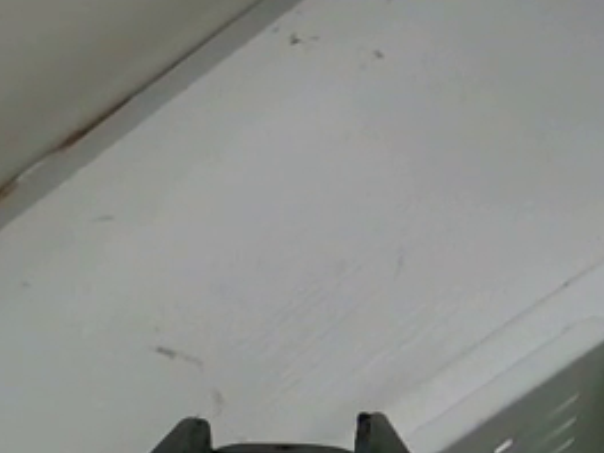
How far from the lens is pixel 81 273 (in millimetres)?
399

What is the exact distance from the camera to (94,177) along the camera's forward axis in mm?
434

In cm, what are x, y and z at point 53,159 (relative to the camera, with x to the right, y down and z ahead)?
(-12.6, -3.3, 46.9)

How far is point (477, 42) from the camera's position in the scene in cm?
42.9

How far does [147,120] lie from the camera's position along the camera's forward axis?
45.0cm

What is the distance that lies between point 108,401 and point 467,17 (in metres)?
0.245

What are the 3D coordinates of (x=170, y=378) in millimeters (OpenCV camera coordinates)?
(-52, 60, 355)

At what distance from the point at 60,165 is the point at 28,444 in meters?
0.162

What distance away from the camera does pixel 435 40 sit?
43.7 cm

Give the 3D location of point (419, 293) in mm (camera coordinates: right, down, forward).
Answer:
(46, 27, 352)

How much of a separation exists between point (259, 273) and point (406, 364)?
0.077m

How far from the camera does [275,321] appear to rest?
360 millimetres

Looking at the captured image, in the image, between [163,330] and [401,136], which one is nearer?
[163,330]

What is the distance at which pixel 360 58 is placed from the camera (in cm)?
44.1

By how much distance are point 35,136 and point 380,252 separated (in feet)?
0.651

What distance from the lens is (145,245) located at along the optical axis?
0.400 m

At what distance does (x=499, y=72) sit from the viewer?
0.415 m

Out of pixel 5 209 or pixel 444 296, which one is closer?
pixel 444 296

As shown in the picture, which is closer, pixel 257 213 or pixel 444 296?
pixel 444 296

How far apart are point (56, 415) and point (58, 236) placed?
93 mm

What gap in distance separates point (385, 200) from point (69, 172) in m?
0.168

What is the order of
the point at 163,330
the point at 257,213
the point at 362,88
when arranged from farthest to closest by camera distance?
1. the point at 362,88
2. the point at 257,213
3. the point at 163,330

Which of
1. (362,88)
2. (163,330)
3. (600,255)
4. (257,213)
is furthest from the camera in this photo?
(362,88)
